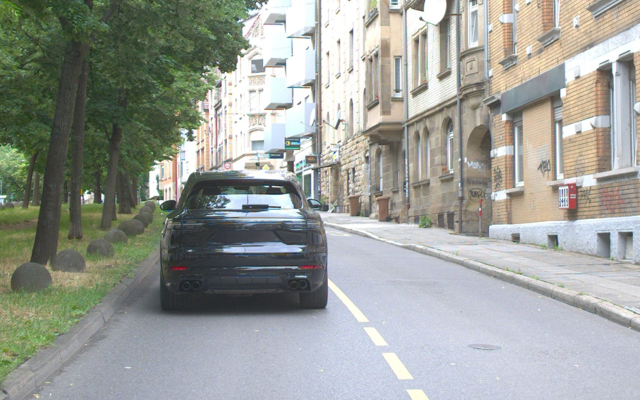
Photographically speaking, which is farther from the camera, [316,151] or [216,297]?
[316,151]

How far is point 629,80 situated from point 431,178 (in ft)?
68.3

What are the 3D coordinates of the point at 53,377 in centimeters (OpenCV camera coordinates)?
(-206, 136, 987)

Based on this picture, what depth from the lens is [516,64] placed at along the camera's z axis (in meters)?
31.3

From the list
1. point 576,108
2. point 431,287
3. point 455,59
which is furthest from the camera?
point 455,59

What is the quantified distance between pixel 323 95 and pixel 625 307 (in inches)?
2329

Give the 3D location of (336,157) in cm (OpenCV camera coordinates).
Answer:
(89, -227, 6837)

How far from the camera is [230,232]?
14068 mm

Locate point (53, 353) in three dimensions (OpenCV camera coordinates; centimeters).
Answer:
(-222, 127, 1064)

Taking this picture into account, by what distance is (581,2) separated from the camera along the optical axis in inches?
1018

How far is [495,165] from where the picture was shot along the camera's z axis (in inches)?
1415

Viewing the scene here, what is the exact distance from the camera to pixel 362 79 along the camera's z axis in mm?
60131

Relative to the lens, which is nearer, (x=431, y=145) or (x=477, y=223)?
(x=477, y=223)

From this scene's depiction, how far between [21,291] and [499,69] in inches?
770

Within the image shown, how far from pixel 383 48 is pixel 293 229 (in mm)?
33825

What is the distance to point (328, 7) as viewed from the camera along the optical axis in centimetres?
7032

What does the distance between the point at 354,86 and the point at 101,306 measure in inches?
1909

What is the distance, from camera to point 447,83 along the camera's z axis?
1570 inches

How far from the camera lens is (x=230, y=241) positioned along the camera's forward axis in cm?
1371

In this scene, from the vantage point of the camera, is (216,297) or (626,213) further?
(626,213)

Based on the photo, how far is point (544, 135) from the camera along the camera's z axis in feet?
96.0

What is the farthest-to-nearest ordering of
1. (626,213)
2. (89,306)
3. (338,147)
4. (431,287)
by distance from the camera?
(338,147) > (626,213) > (431,287) > (89,306)

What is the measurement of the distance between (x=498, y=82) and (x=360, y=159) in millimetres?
26145
